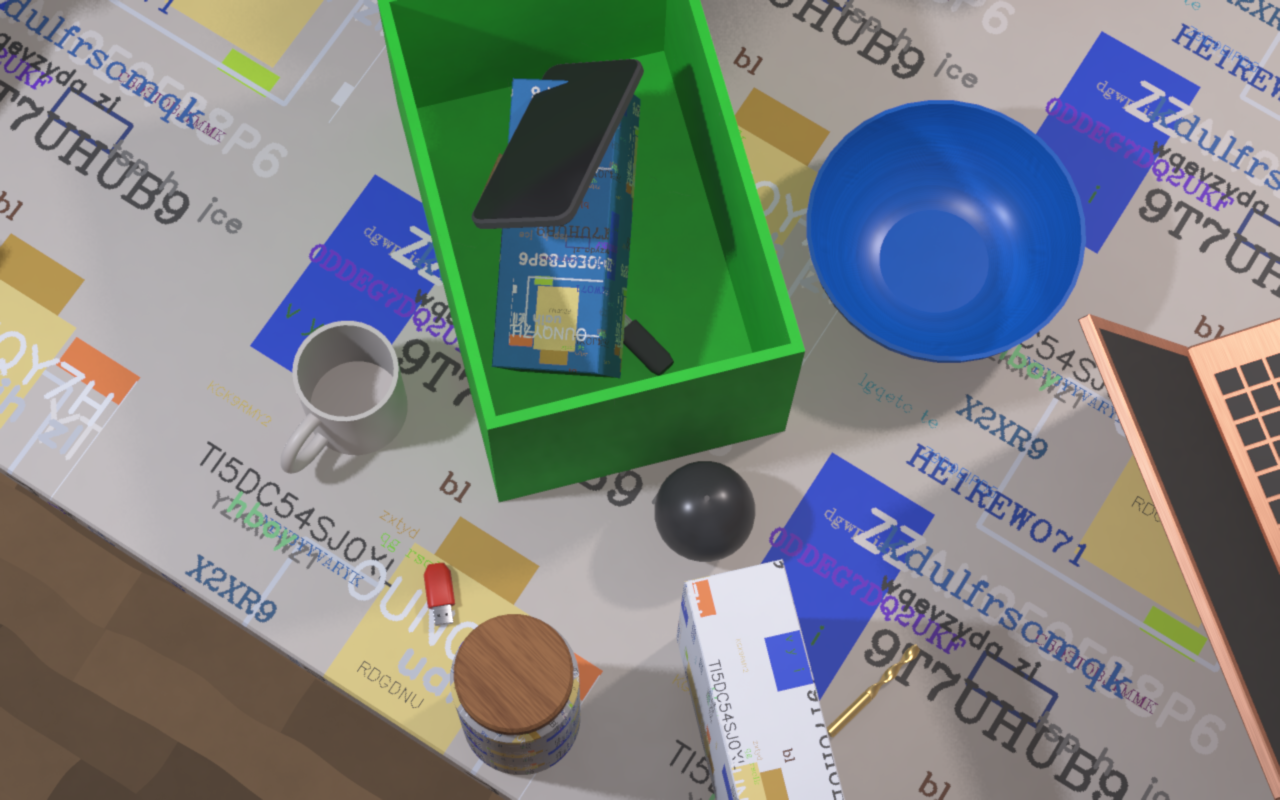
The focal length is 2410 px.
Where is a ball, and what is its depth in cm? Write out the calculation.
Pixel: (704, 511)
Endpoints: (654, 511), (755, 511)
Size in the image = 755 - 654 = 101 px
Physical size ≈ 6.6 cm
Distance from the camera = focal length × physical size / size in the image = 2410 × 6.6 / 101 = 157.5 cm
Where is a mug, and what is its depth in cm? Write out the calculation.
Pixel: (345, 388)
Endpoints: (317, 330), (350, 454)
Size in the image = √((350 - 317)² + (454 - 330)²) = 128 px
Physical size ≈ 8.9 cm
Distance from the camera = focal length × physical size / size in the image = 2410 × 8.9 / 128 = 167.6 cm
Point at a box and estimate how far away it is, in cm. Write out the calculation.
Pixel: (570, 268)
Endpoints: (503, 228), (630, 237)
Size in the image = √((630 - 503)² + (237 - 228)²) = 127 px
Physical size ≈ 8.9 cm
Distance from the camera = focal length × physical size / size in the image = 2410 × 8.9 / 127 = 168.9 cm
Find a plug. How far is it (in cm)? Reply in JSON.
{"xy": [646, 347], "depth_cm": 163.7}
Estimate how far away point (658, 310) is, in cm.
165.8
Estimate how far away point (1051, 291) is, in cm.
162.9
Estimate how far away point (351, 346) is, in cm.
161.2
